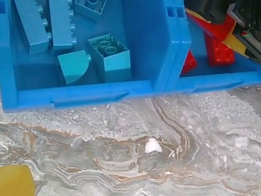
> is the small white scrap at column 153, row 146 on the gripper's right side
no
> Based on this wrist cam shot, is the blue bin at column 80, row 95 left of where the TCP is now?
yes
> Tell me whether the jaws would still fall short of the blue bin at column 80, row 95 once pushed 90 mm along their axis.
yes
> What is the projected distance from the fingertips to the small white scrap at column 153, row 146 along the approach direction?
Roughly 20.6 cm ahead of the tips.
